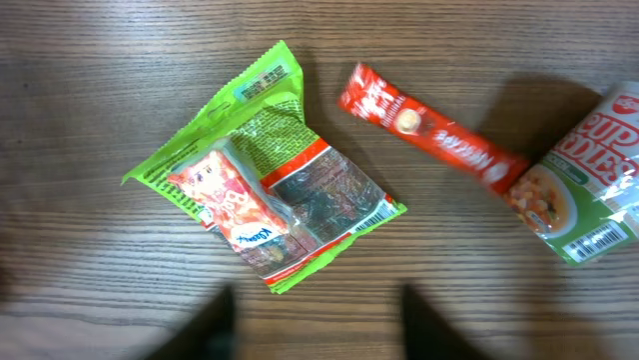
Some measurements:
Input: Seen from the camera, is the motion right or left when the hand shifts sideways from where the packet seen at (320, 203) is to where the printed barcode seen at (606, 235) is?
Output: right
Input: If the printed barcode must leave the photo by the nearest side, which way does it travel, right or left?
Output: right
